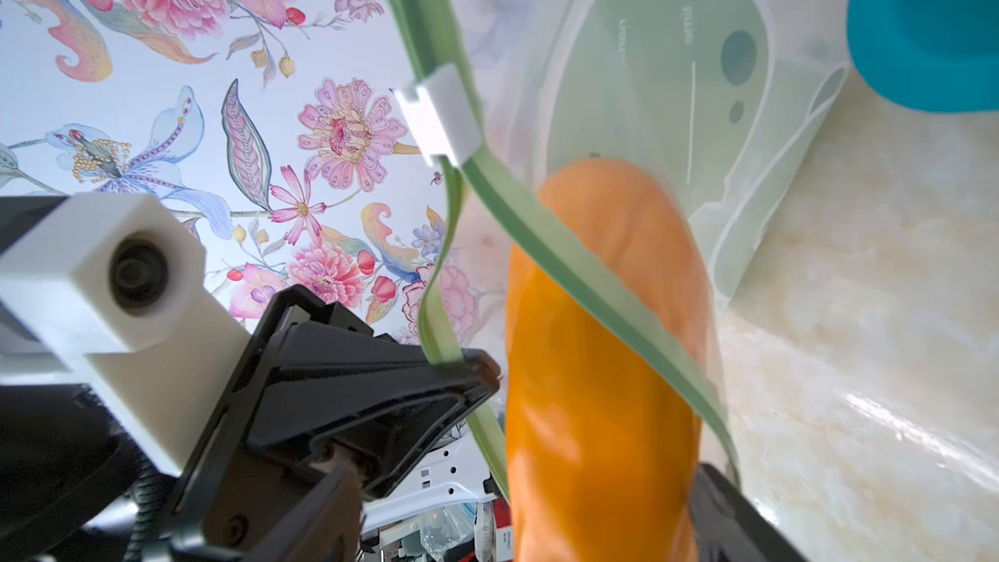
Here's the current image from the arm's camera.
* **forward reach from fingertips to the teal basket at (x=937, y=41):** 6.8 cm.
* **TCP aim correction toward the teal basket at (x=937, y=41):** 11.5 cm right, then 8.9 cm up.
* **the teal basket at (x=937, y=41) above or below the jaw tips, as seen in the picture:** Above.
